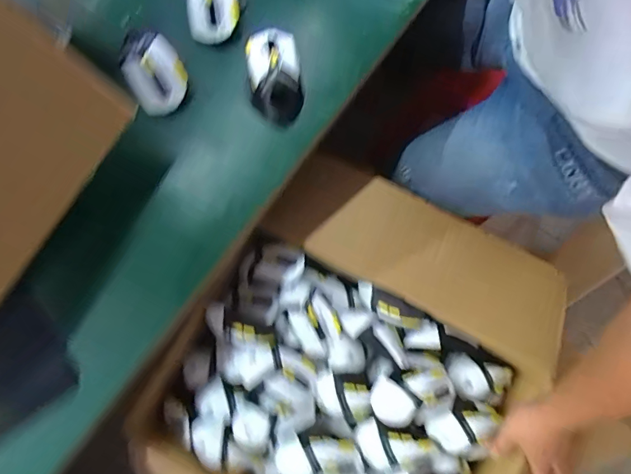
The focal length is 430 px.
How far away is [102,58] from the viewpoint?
57.0 centimetres

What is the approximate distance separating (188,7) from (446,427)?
66.8 cm

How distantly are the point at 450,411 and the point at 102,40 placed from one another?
2.369 ft

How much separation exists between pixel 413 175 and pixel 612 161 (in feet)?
0.986

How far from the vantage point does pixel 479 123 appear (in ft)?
1.937

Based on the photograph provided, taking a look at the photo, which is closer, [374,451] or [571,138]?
[571,138]

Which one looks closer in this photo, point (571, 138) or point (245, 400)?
point (571, 138)

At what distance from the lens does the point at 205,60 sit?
0.542 metres

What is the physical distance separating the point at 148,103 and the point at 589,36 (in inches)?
17.62

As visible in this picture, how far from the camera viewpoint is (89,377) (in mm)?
535

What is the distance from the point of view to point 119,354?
21.73 inches

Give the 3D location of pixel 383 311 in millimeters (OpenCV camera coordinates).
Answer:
(103, 112, 643)

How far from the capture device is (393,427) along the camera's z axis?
23.91 inches

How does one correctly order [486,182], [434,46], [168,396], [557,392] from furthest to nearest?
[434,46] > [168,396] > [486,182] > [557,392]

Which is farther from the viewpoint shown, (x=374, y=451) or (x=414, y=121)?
(x=414, y=121)

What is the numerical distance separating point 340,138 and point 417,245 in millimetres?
242

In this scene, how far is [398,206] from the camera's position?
28.33 inches

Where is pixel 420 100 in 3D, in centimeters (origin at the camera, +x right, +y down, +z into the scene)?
(20.2, -26.2, 81.5)

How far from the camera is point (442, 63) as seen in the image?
799mm

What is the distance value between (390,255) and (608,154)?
0.323 meters

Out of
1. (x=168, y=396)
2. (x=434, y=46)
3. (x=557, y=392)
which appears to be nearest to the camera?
(x=557, y=392)

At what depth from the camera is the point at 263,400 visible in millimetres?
624

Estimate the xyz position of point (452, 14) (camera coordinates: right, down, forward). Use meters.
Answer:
(0.248, -0.400, 0.768)
